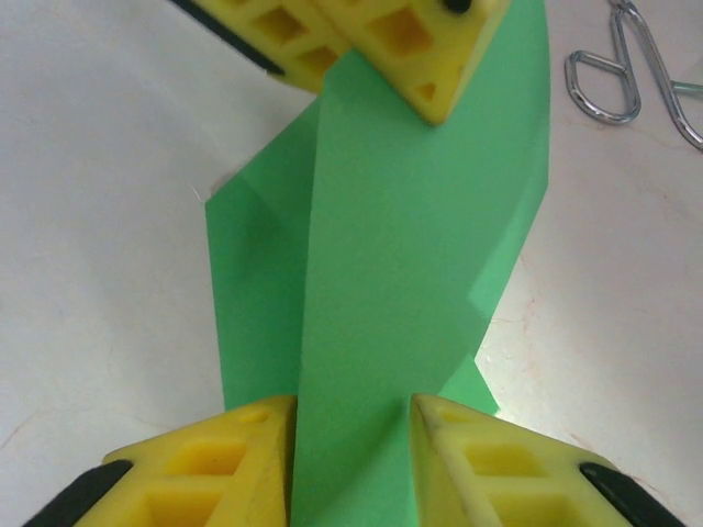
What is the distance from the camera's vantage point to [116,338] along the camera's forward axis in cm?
11.2

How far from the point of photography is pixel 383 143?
0.299 ft

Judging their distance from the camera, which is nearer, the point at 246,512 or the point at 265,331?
the point at 246,512

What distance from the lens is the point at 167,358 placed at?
11.3cm

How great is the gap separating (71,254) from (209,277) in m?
0.037

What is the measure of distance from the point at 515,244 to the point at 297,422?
0.350 feet

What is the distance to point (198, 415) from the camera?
11.0 centimetres

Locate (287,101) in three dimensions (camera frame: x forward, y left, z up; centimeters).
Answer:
(16.1, 2.3, 6.1)

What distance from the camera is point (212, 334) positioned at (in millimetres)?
119

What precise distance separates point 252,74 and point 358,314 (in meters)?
0.115

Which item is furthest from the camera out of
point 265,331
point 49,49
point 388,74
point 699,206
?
point 699,206

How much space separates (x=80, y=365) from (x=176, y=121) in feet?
0.271

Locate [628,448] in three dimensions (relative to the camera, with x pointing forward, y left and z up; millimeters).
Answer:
(140, -92, -61)

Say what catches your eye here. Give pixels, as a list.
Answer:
- paper [406, 220]

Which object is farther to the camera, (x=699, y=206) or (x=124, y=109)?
(x=699, y=206)

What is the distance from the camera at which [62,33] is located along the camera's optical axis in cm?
14.7

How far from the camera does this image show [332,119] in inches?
3.33

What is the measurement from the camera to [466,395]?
5.17 inches
